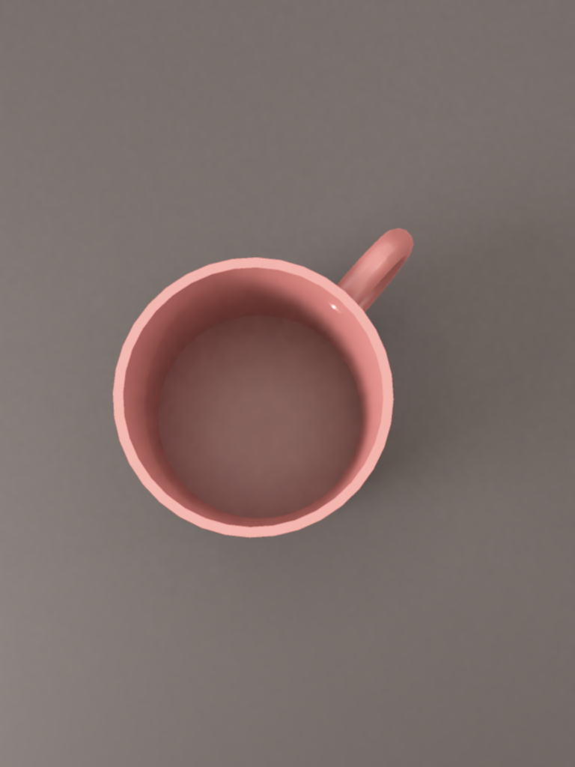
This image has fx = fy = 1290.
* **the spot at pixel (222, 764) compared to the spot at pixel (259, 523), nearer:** The spot at pixel (259, 523).
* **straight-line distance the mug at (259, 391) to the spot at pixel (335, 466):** 42 mm.
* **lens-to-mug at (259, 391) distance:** 503 mm.
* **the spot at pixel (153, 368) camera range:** 457 mm.
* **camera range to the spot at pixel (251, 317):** 506 mm.
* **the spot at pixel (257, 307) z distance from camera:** 484 mm.
